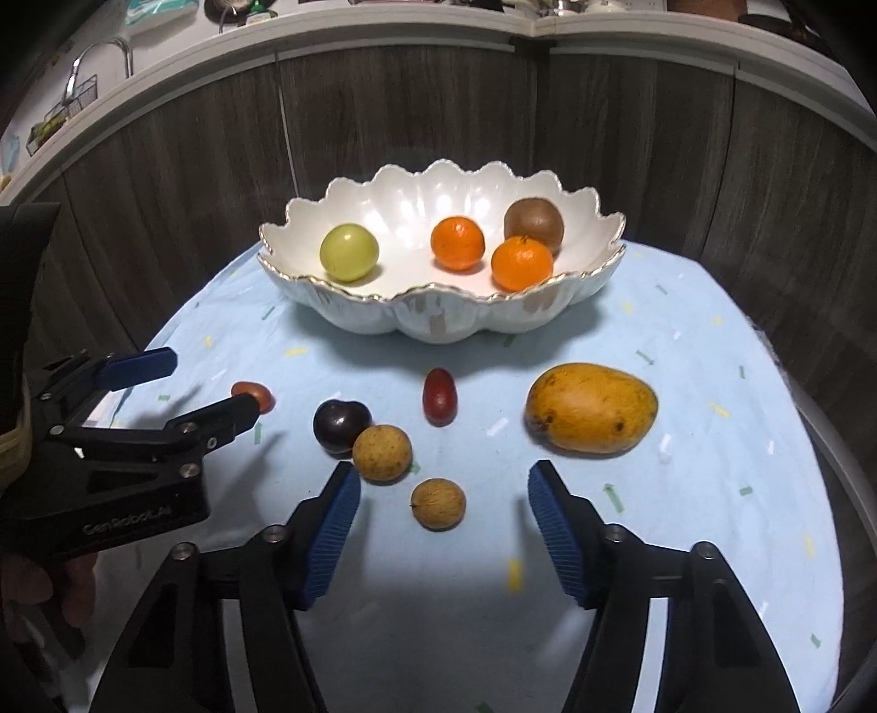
Q: Thinking about their actual sizes, which is smaller, the yellow-brown round fruit at pixel [580, 407] or the small brown fruit at pixel [437, 501]?
A: The small brown fruit.
Q: Someone wants to drag the dark red oblong fruit at pixel [439, 392] to the yellow-brown round fruit at pixel [580, 407]. Do they drag it right or left in the picture?
A: Right.
Q: Which horizontal direction in the frame leads the yellow-brown round fruit at pixel [580, 407] to the small brown fruit at pixel [437, 501]?
A: Left.
Q: To get to the light blue cloth at pixel [421, 622], which way along the depth axis does the dark red oblong fruit at pixel [439, 392] move, closer to the camera or farther from it?
A: Closer.
Q: Hey, in this wrist-cam shot, is the light blue cloth at pixel [421, 622] down or up from the dark red oblong fruit at pixel [439, 392]?
A: Down.
Q: Which direction, right or left, gets the yellow-brown round fruit at pixel [580, 407] over to the light blue cloth at pixel [421, 622]?
A: Left.
Q: With the light blue cloth at pixel [421, 622] as the fixed target, is the small brown fruit at pixel [437, 501] moved down or up in the image?
A: Down.
Q: can you tell me if the white scalloped bowl at pixel [409, 295] is down or up from the light blue cloth at pixel [421, 622] in the picture?
A: Up.
